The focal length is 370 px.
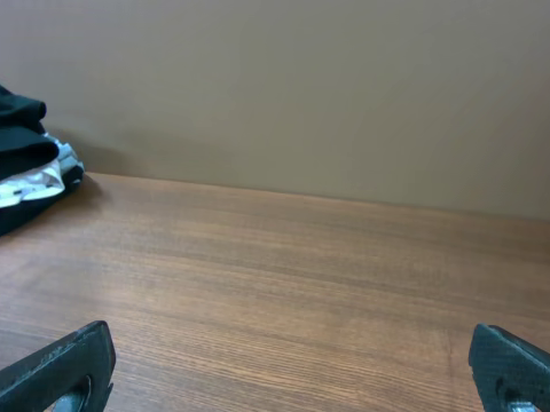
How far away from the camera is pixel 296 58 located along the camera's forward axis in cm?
54.8

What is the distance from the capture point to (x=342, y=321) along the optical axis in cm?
36.7

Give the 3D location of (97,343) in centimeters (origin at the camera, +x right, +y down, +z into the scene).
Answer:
(-4.1, 3.2, 9.0)

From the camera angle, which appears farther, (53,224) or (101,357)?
(53,224)

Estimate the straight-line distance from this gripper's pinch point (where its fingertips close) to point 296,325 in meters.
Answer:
0.281

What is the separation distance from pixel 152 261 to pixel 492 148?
50.2 centimetres

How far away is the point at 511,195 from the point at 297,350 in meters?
0.439

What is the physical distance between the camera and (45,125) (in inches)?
28.48

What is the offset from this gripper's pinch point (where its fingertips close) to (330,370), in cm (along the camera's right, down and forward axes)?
(4.1, 10.6, 21.9)

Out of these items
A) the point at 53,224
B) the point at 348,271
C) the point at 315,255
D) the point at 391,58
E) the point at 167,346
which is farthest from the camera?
the point at 53,224

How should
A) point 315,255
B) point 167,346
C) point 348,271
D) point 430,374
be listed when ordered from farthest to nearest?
point 315,255 > point 348,271 > point 167,346 > point 430,374

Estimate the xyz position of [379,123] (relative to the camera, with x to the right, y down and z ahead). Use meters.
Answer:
(0.161, -0.127, 0.558)

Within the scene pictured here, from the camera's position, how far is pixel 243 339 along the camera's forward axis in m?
0.347

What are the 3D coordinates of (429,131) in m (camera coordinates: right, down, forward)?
(0.233, -0.113, 0.544)

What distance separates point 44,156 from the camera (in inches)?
22.43

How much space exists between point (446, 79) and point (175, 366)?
490mm

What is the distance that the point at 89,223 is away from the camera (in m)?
0.555

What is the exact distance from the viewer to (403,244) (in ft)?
1.629

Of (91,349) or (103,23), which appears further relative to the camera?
(103,23)

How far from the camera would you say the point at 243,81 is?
1.921 feet

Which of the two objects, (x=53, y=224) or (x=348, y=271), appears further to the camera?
(x=53, y=224)

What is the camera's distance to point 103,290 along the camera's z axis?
417mm

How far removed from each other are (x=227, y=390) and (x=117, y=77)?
1.794 feet

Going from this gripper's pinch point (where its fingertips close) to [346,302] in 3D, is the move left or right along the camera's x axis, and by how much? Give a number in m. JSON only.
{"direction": "right", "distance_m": 0.070}

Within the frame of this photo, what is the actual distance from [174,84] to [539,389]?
63.5 centimetres

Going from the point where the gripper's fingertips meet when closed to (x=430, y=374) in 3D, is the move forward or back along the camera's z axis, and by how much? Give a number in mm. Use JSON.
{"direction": "forward", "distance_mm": 212}

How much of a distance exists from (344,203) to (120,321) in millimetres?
379
